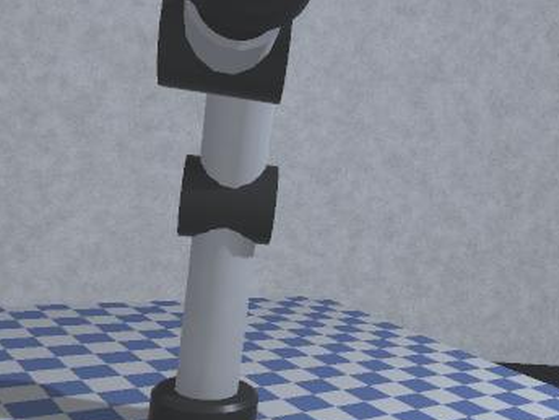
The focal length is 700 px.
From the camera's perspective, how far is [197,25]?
371mm

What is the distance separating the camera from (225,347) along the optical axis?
1.892ft

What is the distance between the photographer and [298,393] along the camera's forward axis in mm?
713

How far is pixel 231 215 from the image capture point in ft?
1.834

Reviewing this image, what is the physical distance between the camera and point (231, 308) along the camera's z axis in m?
0.575

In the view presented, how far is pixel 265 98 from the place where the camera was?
43.8 cm

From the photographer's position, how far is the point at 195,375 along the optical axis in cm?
57.7

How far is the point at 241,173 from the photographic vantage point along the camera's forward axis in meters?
0.554
